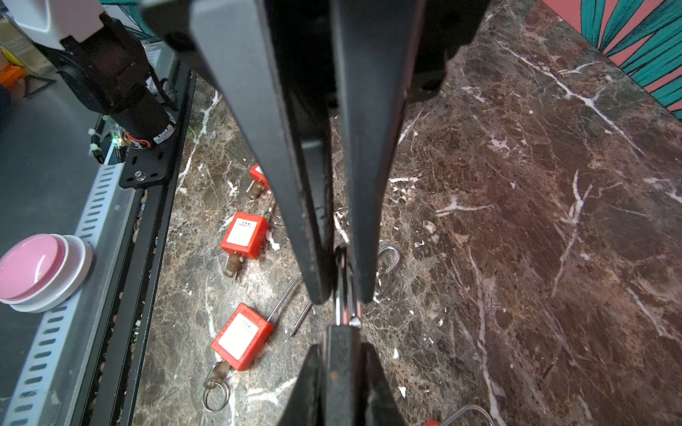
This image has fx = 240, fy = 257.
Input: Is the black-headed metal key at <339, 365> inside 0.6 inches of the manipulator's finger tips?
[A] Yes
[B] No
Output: B
